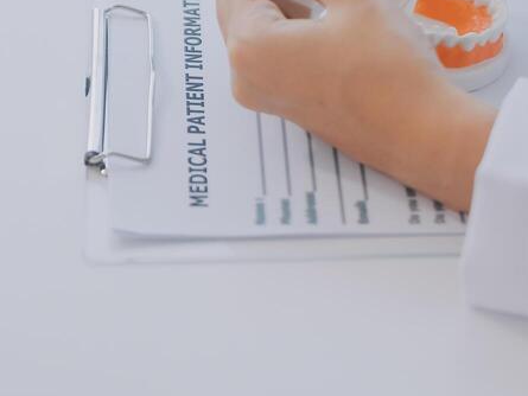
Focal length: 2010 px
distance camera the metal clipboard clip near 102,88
89.4 centimetres
